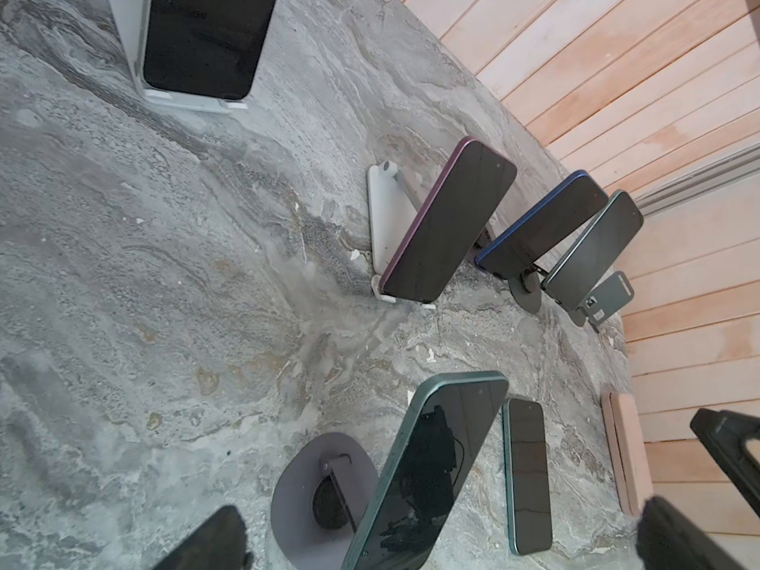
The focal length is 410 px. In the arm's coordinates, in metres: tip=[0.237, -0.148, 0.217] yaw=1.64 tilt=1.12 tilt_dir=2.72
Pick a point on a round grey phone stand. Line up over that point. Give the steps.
Round grey phone stand: pixel (311, 501)
Spot straight below the gripper: (172, 518)
Error right in the picture ≈ 0.084 m
Error up in the picture ≈ 0.008 m
Picture right, in the arm's axes = (cos(yaw), sin(yaw)) = (cos(1.64), sin(1.64)) = (-0.069, 0.998)
Picture up, in the arm's axes = (-sin(yaw), cos(yaw)) = (-0.998, -0.069)
Move = error right · picture right + error up · picture up = 0.084 · (-0.069, 0.998) + 0.008 · (-0.998, -0.069) = (-0.014, 0.083) m
New position = tip + move = (0.237, -0.148) + (-0.014, 0.083) = (0.223, -0.065) m
Length of the move = √((-0.014)² + 0.083²) = 0.084 m
Lined up to begin with (within 0.02 m)? 0.084 ≥ 0.02, so no
